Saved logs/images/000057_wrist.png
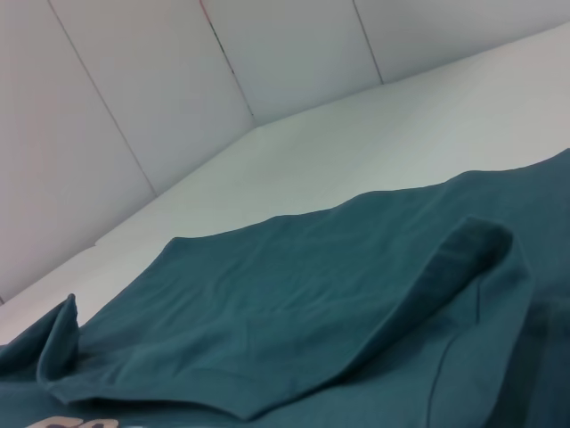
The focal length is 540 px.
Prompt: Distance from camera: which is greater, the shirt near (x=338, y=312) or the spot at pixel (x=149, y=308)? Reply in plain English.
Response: Out of the shirt near (x=338, y=312) and the spot at pixel (x=149, y=308), the one further from the camera is the spot at pixel (x=149, y=308).

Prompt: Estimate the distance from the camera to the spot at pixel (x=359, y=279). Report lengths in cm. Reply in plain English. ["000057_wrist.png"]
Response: Looking through the camera, the spot at pixel (x=359, y=279) is about 44.3 centimeters away.

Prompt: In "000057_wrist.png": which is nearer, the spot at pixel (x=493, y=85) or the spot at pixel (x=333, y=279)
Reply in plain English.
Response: From the camera's viewpoint, the closer of the spot at pixel (x=493, y=85) and the spot at pixel (x=333, y=279) is the spot at pixel (x=333, y=279).

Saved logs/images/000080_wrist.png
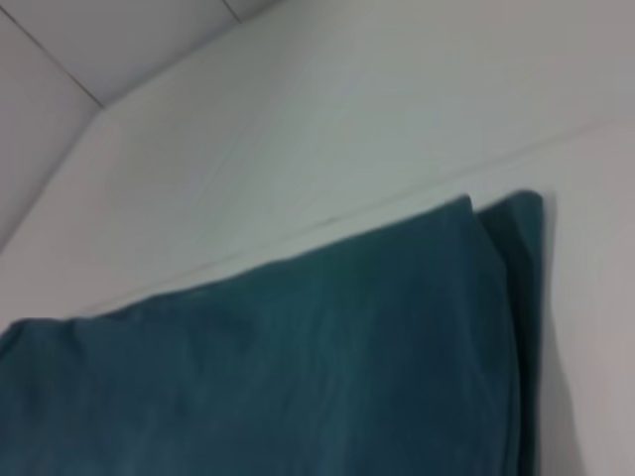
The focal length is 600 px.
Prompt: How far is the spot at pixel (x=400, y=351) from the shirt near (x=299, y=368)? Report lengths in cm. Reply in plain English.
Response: Measured in 3D, the distance from the spot at pixel (x=400, y=351) to the shirt near (x=299, y=368) is 7.3 centimeters.

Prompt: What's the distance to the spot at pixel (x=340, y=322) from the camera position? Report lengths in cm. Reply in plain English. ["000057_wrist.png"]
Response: The spot at pixel (x=340, y=322) sits 40.0 centimeters from the camera.

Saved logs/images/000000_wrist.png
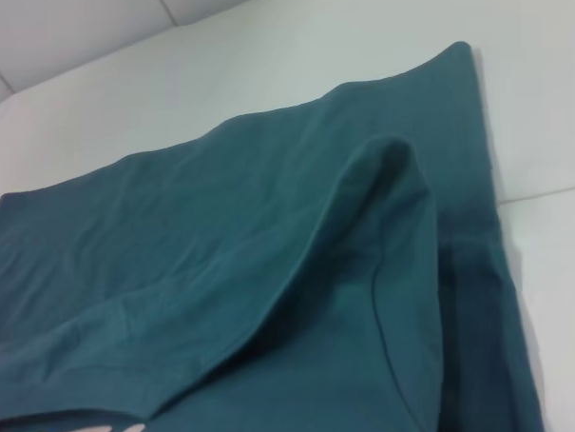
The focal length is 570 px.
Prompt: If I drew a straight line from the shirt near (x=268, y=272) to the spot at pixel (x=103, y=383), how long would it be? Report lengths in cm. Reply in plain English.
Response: The estimated distance from the spot at pixel (x=103, y=383) to the shirt near (x=268, y=272) is 12.2 centimeters.

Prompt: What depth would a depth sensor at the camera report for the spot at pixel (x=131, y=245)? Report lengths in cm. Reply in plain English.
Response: The spot at pixel (x=131, y=245) lies at roughly 47.6 centimeters from the camera.

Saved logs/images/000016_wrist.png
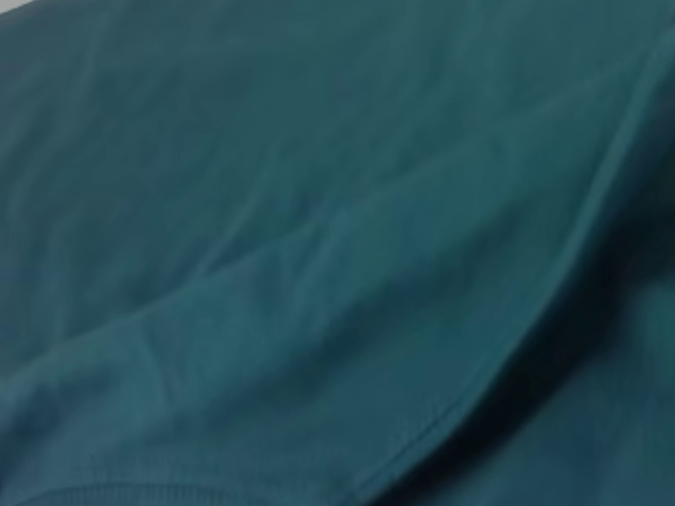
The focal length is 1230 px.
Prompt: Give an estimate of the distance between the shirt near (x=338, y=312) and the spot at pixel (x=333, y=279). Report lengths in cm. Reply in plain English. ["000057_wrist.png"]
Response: From the shirt near (x=338, y=312) to the spot at pixel (x=333, y=279) it is 5.5 centimeters.

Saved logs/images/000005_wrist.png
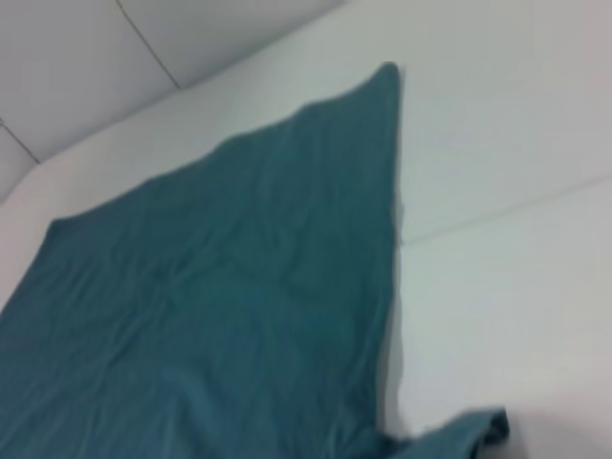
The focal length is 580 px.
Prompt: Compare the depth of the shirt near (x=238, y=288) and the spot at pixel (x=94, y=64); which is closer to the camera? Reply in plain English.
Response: Looking at the shirt near (x=238, y=288) and the spot at pixel (x=94, y=64), the camera sits closer to the shirt near (x=238, y=288).

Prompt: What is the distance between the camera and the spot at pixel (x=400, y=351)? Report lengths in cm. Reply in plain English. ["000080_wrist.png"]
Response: The scene depth at the spot at pixel (x=400, y=351) is 33.5 centimeters.

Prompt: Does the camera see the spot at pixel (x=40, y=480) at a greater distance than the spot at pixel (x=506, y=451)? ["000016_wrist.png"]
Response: Yes.

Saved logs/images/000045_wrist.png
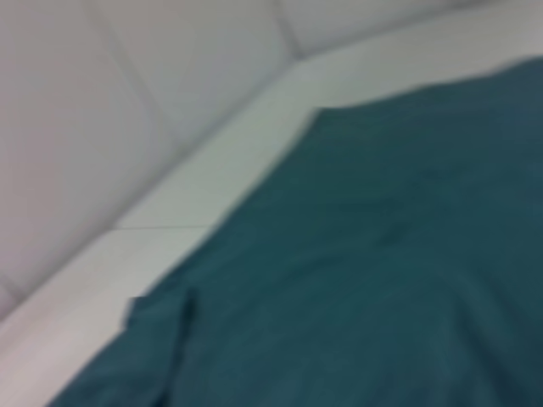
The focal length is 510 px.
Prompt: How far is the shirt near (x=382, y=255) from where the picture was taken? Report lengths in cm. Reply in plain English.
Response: The scene depth at the shirt near (x=382, y=255) is 43.9 centimeters.

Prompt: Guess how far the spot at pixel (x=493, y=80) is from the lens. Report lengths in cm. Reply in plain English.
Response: The camera sees the spot at pixel (x=493, y=80) at a depth of 62.0 centimeters.

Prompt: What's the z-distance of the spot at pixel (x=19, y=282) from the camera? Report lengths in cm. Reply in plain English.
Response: The range from the camera to the spot at pixel (x=19, y=282) is 82.7 centimeters.

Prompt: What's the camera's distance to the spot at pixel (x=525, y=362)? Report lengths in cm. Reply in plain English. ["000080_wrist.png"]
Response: From the lens, the spot at pixel (x=525, y=362) is about 29.4 centimeters away.

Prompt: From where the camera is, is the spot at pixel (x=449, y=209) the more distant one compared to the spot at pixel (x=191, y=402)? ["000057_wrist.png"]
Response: Yes.

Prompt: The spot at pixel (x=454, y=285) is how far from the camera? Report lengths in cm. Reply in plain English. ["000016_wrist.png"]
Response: The camera's distance to the spot at pixel (x=454, y=285) comes out to 34.3 centimeters.

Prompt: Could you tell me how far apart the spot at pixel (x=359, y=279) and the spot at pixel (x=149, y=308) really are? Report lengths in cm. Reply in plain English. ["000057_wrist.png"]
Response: A straight line from the spot at pixel (x=359, y=279) to the spot at pixel (x=149, y=308) would be 24.9 centimeters long.

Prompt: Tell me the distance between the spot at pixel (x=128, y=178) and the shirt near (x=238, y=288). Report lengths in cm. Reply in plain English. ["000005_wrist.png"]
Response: The vector from the spot at pixel (x=128, y=178) to the shirt near (x=238, y=288) has a length of 43.3 centimeters.

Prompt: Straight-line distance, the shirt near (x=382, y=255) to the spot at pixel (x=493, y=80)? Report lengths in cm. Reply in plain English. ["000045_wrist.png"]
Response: The vector from the shirt near (x=382, y=255) to the spot at pixel (x=493, y=80) has a length of 31.4 centimeters.

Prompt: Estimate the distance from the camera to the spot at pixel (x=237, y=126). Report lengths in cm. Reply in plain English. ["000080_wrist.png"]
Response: The range from the camera to the spot at pixel (x=237, y=126) is 72.6 centimeters.

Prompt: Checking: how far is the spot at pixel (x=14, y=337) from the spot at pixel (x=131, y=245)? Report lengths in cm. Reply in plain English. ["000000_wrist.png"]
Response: The spot at pixel (x=14, y=337) and the spot at pixel (x=131, y=245) are 10.9 centimeters apart.

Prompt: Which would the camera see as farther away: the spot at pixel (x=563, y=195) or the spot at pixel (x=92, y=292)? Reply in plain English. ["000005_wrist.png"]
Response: Of the spot at pixel (x=563, y=195) and the spot at pixel (x=92, y=292), the more distant from the viewpoint is the spot at pixel (x=92, y=292).

